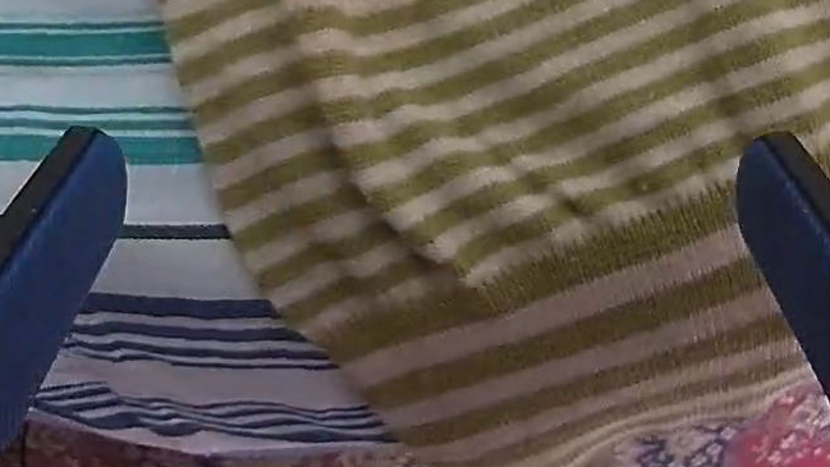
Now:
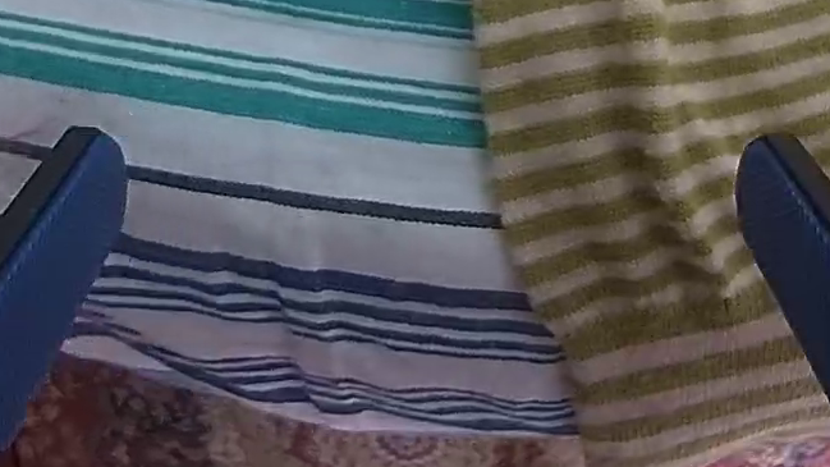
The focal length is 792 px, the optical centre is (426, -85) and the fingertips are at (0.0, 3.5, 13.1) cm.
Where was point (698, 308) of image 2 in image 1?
[450, 300]
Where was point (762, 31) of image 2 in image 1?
[478, 2]
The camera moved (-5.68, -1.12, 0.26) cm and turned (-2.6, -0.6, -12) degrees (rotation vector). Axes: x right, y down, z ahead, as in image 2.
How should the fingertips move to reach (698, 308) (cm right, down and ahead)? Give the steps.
Match in image 1: (450, 300)
Lens distortion: too large to triangulate
Depth by eye ≈ 12.5 cm
Right of the camera ≈ 4.9 cm
Down from the camera ≈ 7.1 cm
Offset = (right, down, depth) - fingertips = (4.9, 7.1, 12.5) - (0.0, 3.5, 13.1) = (4.9, 3.6, -0.6) cm
Between the fingers? no
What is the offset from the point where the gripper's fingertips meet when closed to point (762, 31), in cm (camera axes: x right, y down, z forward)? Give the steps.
Match in image 1: (478, 2)
Lens distortion: too large to triangulate
Depth by eye ≈ 13.6 cm
Right of the camera ≈ 6.2 cm
Down from the camera ≈ 2.1 cm
Offset = (right, down, depth) - fingertips = (6.2, 2.1, 13.6) - (0.0, 3.5, 13.1) = (6.2, -1.4, 0.5) cm
Between the fingers? no
